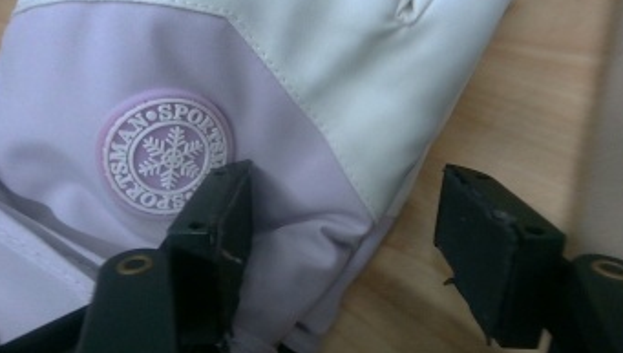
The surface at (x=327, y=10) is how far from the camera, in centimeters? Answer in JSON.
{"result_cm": 8.6}
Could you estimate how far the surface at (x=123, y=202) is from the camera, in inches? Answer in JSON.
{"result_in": 3.6}
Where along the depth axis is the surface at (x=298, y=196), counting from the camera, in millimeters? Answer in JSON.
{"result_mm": 95}
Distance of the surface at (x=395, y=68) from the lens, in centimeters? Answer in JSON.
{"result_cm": 9.1}
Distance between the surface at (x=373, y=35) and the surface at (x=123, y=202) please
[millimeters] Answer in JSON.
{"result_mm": 69}
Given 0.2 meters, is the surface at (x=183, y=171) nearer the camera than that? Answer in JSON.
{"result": true}
